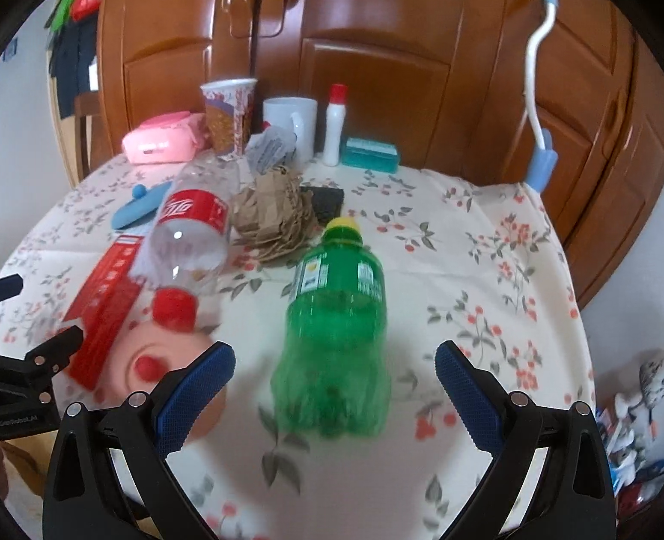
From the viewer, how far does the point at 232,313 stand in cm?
18.4

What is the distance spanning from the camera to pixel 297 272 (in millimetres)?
160

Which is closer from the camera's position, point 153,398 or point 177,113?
point 153,398

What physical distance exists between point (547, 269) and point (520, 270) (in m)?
0.037

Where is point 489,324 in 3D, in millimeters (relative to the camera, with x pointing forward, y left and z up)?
(202, -141, -48)

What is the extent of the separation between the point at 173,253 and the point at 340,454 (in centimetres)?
16.9

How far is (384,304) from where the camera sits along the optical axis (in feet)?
0.482

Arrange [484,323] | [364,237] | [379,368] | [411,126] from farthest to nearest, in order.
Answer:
1. [411,126]
2. [364,237]
3. [484,323]
4. [379,368]

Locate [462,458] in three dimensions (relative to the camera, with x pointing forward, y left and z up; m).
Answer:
(0.122, -0.085, -0.122)

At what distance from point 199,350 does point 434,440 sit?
0.161 metres

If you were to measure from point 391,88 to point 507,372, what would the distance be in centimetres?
40.9

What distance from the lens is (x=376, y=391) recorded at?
0.109 m

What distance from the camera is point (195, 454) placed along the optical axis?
0.110 metres

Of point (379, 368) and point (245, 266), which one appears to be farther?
point (245, 266)

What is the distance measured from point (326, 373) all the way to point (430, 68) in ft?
1.438

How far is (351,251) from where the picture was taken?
0.155m

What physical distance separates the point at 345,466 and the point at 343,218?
177 millimetres

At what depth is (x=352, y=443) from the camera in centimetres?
13.0

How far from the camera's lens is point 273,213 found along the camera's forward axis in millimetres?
195

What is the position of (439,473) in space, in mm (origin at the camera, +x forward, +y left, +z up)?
(116, -67, -125)

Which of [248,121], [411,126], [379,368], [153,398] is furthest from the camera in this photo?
[411,126]

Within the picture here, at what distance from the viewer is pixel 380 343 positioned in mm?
134

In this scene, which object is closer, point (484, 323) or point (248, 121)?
point (484, 323)
